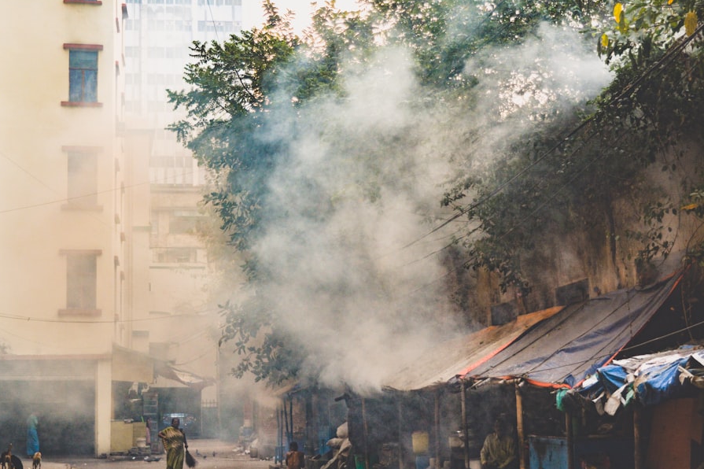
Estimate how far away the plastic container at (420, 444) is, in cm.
1457.0
